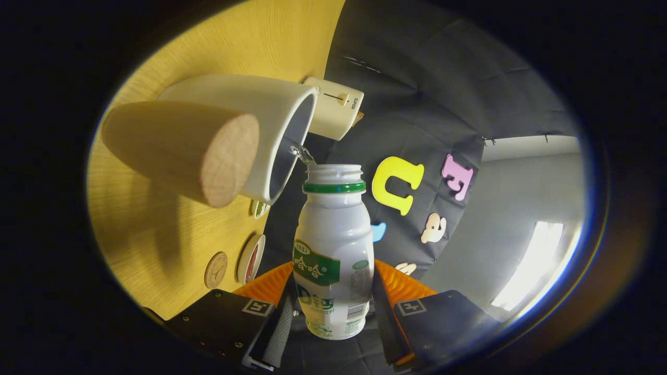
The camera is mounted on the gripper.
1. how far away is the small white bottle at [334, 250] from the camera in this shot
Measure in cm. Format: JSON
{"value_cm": 8.9}
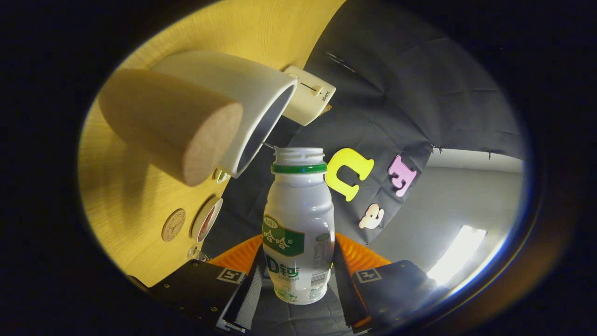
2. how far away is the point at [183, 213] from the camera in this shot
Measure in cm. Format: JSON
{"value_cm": 25.0}
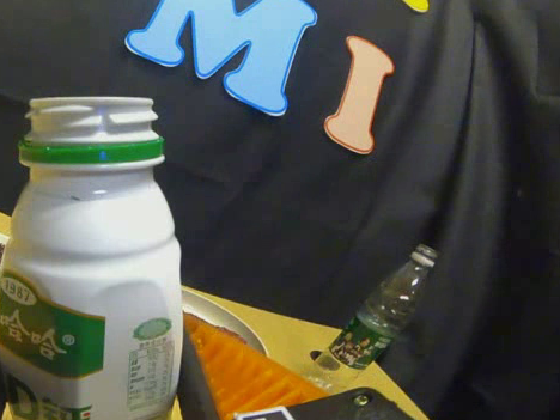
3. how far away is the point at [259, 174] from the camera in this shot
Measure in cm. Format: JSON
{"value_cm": 75.4}
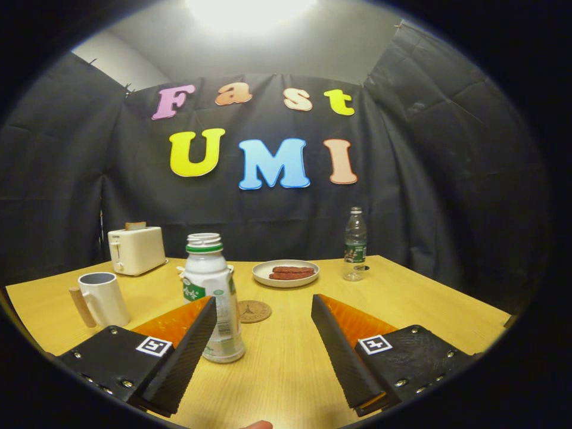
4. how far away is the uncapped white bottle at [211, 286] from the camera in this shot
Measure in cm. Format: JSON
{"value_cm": 16.9}
